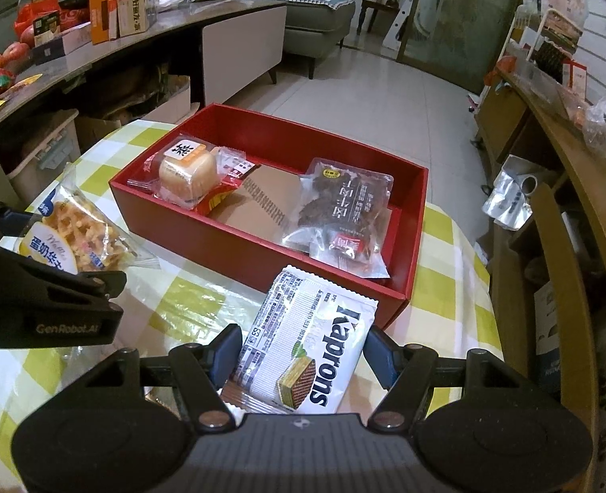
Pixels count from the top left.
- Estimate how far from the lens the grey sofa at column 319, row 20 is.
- I'd estimate 100.6 cm.
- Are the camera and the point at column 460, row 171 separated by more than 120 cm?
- No
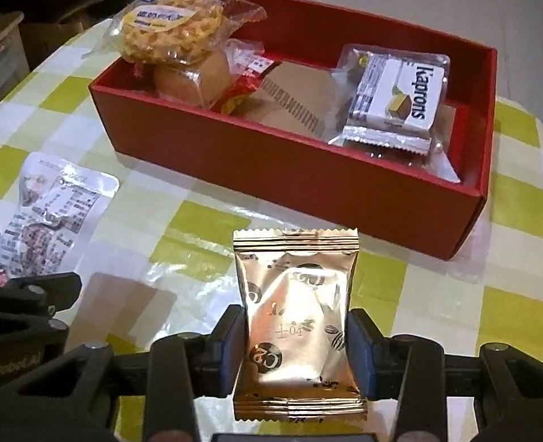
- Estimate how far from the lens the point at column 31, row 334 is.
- I'd estimate 11.3 cm.
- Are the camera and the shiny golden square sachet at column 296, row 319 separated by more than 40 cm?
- No
